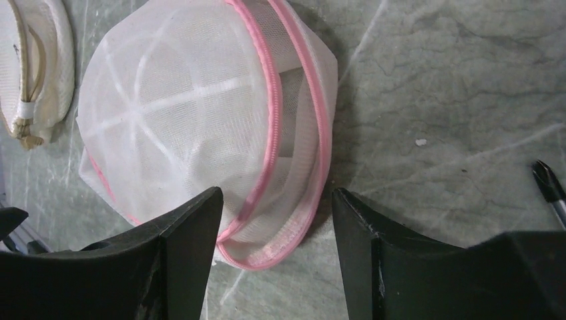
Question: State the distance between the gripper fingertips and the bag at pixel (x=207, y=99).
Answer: 0.058 meters.

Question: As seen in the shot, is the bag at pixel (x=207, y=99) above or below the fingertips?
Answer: Above.

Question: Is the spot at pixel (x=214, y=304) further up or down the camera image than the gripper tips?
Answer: Down.

